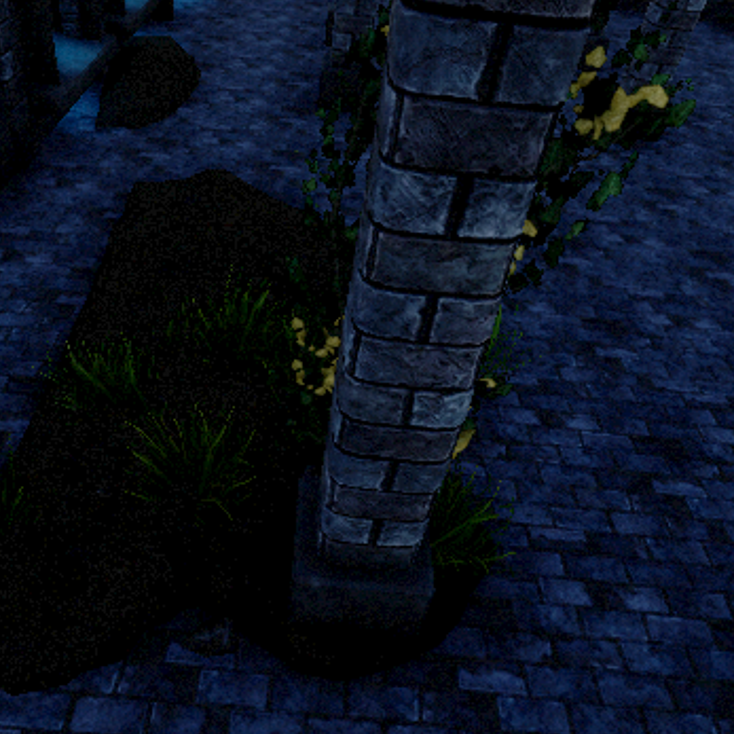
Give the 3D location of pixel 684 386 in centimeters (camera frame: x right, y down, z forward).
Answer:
(249, 19, 571)

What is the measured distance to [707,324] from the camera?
6.51 meters

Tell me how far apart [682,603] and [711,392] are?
2.22 metres

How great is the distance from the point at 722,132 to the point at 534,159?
10.3 metres

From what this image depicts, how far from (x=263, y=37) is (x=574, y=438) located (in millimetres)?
9820

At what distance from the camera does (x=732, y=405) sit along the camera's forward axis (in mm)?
5609

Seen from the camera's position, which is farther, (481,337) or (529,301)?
(529,301)

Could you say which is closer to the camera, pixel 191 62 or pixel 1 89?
pixel 1 89

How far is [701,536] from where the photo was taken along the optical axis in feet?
14.6

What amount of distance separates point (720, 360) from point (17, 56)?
7218mm

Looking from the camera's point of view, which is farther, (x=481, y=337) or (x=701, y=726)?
(x=701, y=726)

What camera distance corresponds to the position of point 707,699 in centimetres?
357

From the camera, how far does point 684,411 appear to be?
17.9 ft

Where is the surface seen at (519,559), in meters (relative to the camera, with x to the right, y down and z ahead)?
(0.89, 1.17, 4.08)

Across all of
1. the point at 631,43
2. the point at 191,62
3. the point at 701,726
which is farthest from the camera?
the point at 191,62

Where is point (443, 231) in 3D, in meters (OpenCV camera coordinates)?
(0.22, -0.40, 2.15)

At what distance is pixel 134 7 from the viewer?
10173 mm

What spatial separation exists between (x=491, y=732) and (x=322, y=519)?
4.44 feet

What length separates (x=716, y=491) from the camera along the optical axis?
4.80 m

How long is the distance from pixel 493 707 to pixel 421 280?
230 centimetres

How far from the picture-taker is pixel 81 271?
579 centimetres

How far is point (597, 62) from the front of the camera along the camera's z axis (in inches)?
85.1

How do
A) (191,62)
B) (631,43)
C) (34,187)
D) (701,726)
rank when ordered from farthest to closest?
(191,62) → (34,187) → (701,726) → (631,43)
